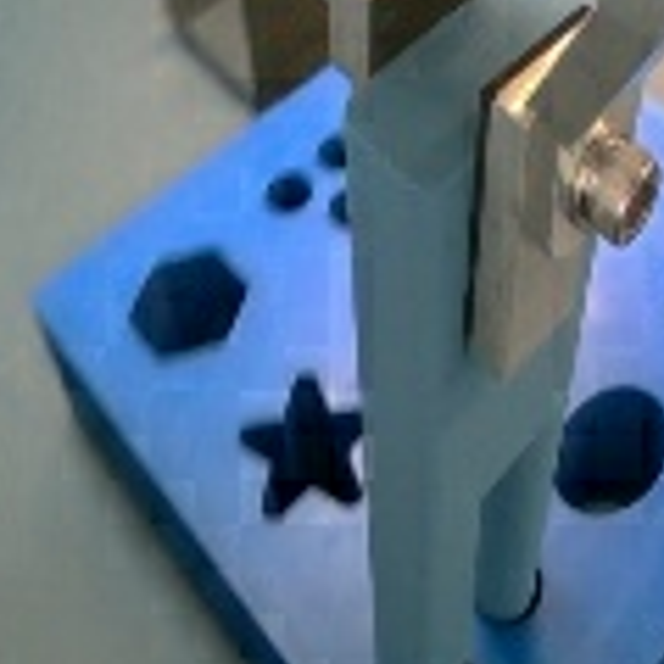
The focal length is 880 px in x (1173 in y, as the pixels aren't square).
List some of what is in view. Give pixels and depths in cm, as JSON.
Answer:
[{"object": "star", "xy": [298, 443], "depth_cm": 29.6}, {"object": "board", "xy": [181, 393], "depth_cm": 30.1}, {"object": "peg", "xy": [449, 393], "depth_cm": 14.9}]

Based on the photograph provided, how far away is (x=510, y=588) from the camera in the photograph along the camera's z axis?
0.759ft

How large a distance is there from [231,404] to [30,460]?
0.354 ft

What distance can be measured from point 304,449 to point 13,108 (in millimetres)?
271

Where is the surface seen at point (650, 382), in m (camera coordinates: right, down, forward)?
(0.106, 0.013, 0.283)

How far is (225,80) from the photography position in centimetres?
47.7

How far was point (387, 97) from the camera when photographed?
127 millimetres

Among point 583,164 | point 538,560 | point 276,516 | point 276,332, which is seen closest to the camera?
point 583,164

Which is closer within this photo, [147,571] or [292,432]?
[292,432]

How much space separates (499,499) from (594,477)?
113mm

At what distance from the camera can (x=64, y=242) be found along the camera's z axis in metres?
0.425

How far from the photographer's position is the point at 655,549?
0.250 meters

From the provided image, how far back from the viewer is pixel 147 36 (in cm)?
50.9

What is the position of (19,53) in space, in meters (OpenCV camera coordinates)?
(-0.172, -0.115, 0.511)

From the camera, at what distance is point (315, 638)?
24.7cm

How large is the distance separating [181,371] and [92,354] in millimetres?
34

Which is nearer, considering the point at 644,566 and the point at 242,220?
the point at 644,566

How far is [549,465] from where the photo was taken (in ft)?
0.662
